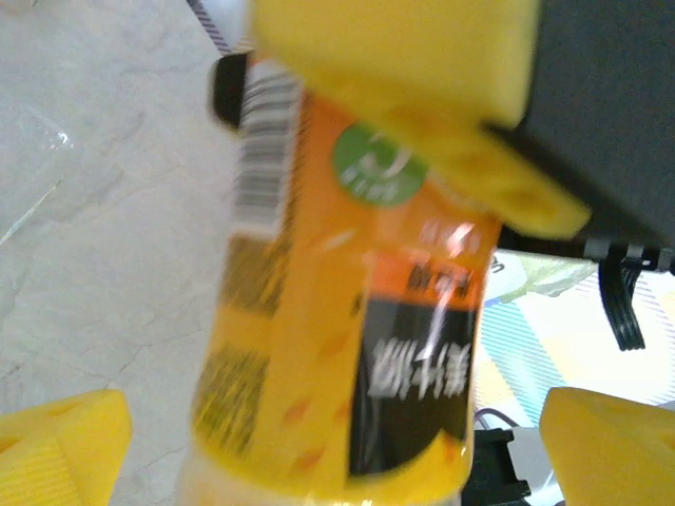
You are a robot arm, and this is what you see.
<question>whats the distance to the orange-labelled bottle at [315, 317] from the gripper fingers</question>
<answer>About 3.3 centimetres straight-line.</answer>
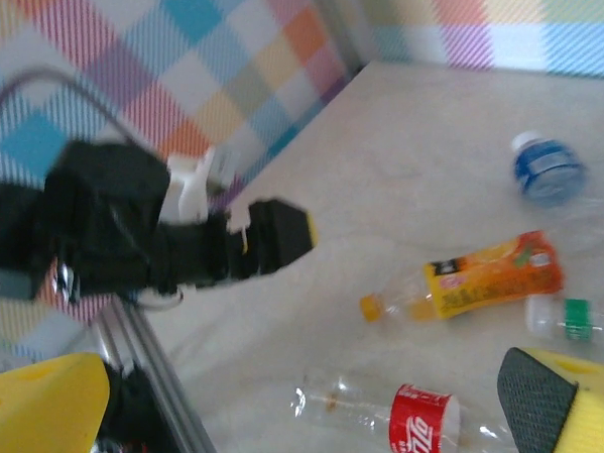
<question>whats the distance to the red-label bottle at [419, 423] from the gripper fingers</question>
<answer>About 29.7 centimetres straight-line.</answer>
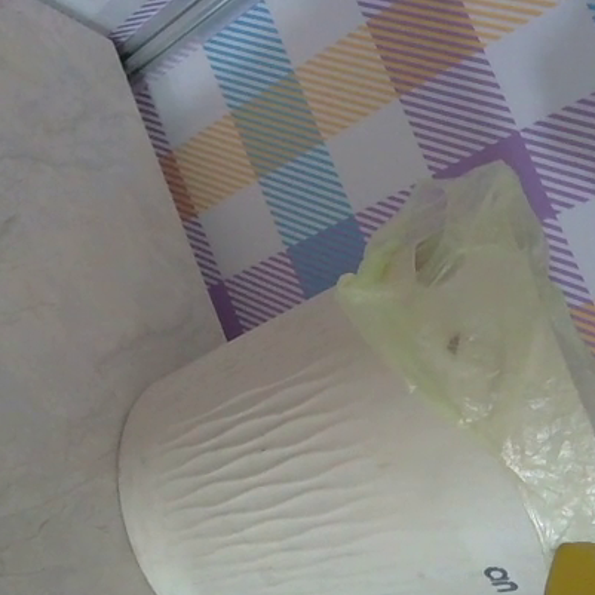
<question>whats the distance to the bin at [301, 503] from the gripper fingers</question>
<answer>About 23.5 centimetres straight-line.</answer>
